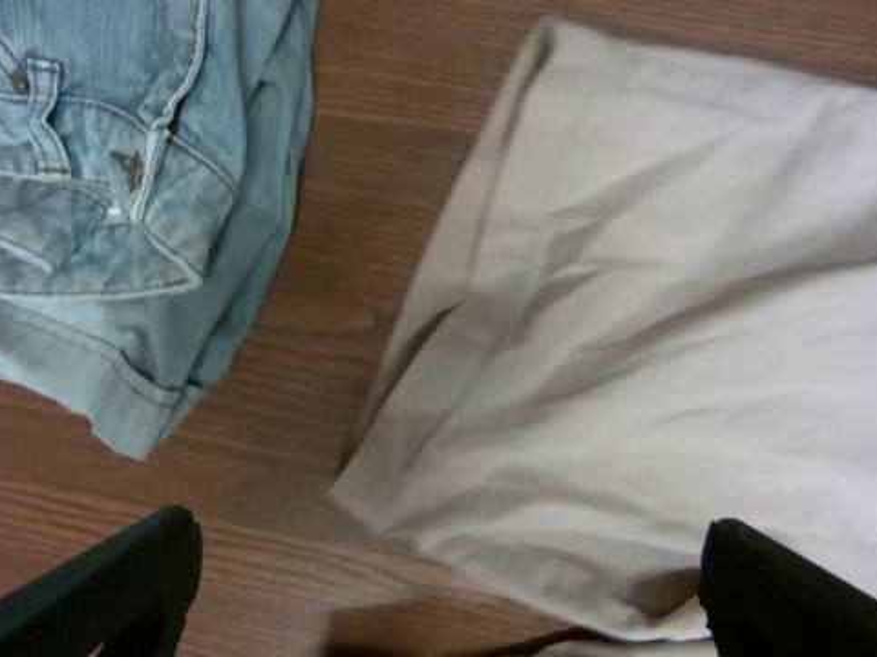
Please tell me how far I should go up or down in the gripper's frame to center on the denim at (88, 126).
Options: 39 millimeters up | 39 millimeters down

39 millimeters up

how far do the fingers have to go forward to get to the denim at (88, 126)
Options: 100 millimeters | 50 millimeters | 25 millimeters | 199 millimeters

199 millimeters

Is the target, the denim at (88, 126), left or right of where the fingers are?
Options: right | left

left

